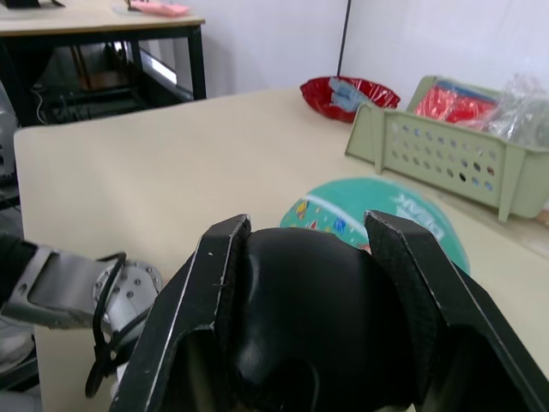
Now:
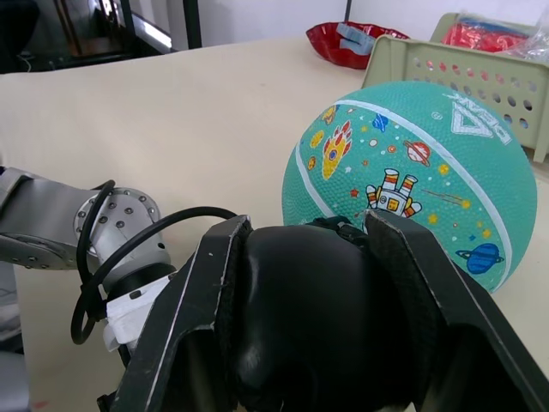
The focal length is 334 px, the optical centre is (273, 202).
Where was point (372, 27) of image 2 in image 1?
[362, 81]
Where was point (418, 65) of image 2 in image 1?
[396, 132]
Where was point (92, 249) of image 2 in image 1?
[105, 315]
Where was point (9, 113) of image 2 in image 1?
[28, 167]
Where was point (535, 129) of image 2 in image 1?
[498, 191]
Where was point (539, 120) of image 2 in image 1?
[501, 184]
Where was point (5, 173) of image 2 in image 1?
[39, 251]
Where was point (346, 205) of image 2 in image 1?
hidden
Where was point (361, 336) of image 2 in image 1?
on the gripper
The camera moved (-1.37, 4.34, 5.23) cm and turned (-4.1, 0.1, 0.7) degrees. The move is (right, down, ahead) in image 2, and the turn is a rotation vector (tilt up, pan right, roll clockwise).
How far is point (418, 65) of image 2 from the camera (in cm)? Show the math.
Same point in image 1: (396, 132)
Lens distortion: small
Without the rotation = (396, 132) rotated by (4.1, -0.1, -0.7) degrees = (397, 105)
Parallax in y = 105 - 65 = 40 px
Pixels from centre = 105 - 202 = -97 px
Depth = (focal length × move down - pixels from centre × move ahead) / parallax = (334 × 4.34 - (-97) × 5.23) / 40 = (1449.56 - (-507.31)) / 40 = 1956.87 / 40 = 48.9 cm
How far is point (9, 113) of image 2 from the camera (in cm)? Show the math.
Same point in image 1: (28, 167)
Lens distortion: small
Without the rotation = (28, 167) rotated by (4.1, -0.1, -0.7) degrees = (24, 146)
Parallax in y = 146 - 113 = 33 px
Pixels from centre = 146 - 202 = -56 px
Depth = (focal length × move down - pixels from centre × move ahead) / parallax = (334 × 4.34 - (-56) × 5.23) / 33 = (1449.56 - (-292.88)) / 33 = 1742.44 / 33 = 52.8 cm
